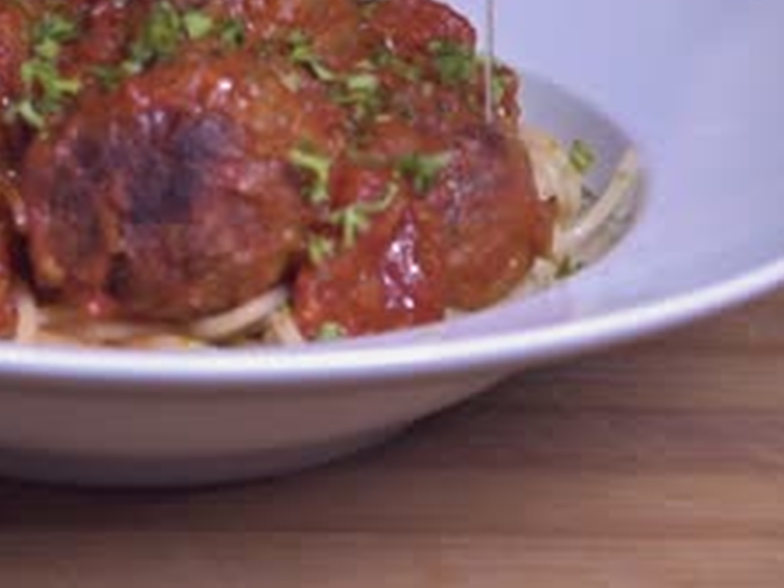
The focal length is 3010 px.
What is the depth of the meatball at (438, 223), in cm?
59.1
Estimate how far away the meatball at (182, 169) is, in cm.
56.9
